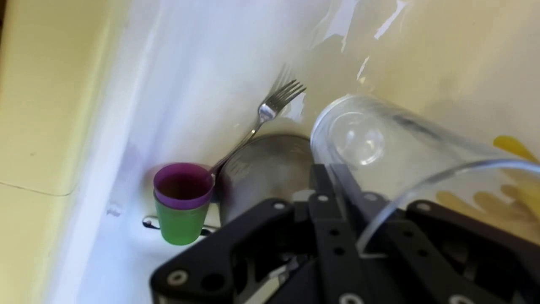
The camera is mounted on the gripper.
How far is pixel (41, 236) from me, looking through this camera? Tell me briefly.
Estimated at 9.8 inches.
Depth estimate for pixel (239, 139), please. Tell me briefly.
Close to 17.5 inches.
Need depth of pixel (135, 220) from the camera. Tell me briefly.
Maybe 18.6 inches.
